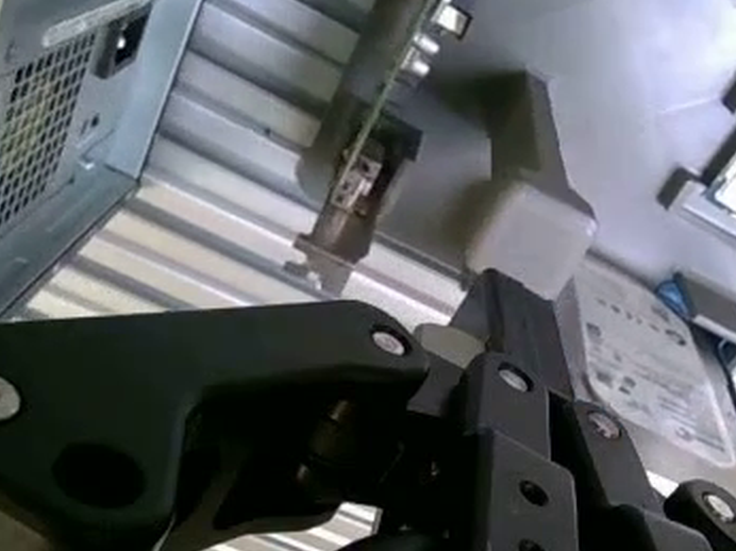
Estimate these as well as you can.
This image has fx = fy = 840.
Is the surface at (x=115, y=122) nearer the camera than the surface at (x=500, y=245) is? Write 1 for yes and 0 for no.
0
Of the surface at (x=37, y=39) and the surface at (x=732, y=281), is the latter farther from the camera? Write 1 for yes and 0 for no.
1
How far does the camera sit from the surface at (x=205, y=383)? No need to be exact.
9 cm
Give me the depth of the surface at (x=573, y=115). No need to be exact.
34 cm
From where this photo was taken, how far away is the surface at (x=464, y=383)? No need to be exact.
12 cm
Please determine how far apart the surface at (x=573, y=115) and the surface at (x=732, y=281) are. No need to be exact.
11 cm
